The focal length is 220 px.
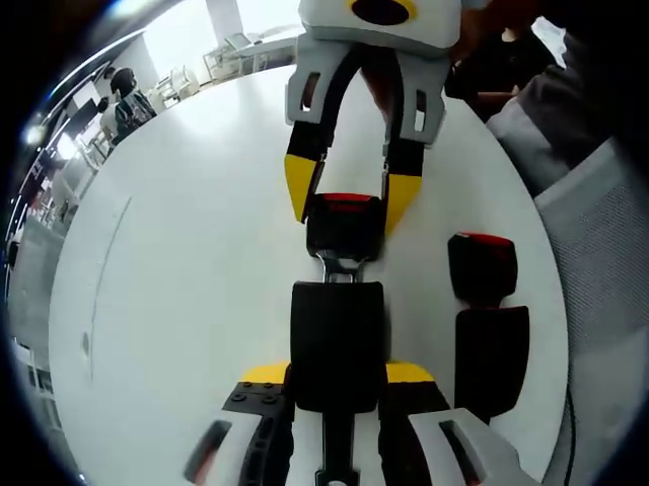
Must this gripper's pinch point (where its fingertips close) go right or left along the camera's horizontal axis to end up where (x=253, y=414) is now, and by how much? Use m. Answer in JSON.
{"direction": "left", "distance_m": 0.032}

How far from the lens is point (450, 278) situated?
0.13 meters

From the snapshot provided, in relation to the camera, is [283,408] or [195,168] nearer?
[283,408]

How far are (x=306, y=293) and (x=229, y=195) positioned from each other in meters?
0.14

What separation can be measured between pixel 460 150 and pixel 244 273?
0.26m

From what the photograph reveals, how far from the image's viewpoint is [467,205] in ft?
0.55

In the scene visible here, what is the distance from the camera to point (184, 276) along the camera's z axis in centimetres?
15.6

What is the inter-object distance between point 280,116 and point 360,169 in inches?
6.04

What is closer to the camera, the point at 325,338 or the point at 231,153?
the point at 325,338

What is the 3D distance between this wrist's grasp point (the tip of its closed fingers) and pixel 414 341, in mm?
52

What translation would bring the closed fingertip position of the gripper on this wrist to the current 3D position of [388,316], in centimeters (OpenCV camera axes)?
(3.3, -1.9, 2.2)

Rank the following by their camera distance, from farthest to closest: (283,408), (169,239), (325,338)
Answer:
(169,239) → (325,338) → (283,408)

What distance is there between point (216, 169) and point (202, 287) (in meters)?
0.14

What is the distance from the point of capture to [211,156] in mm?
217

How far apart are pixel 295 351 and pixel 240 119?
0.31 meters

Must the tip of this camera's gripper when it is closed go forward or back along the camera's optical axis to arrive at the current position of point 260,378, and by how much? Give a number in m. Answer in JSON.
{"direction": "back", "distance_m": 0.032}

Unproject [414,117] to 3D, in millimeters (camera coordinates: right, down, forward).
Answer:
(47, -83, 101)

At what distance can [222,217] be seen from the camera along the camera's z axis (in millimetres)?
176

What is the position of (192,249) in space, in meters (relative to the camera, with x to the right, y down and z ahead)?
(-0.130, -0.008, 0.166)

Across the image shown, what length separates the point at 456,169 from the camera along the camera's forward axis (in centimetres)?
18.6

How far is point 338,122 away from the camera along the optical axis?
8.74 inches

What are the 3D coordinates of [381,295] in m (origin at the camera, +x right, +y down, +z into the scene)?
(0.026, 0.021, 0.115)

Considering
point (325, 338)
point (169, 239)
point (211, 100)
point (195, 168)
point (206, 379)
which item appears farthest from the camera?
point (211, 100)

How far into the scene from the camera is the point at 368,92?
25.8 centimetres

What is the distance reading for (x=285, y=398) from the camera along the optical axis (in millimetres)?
71

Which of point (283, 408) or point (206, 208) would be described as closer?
point (283, 408)

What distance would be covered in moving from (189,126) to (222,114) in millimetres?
79
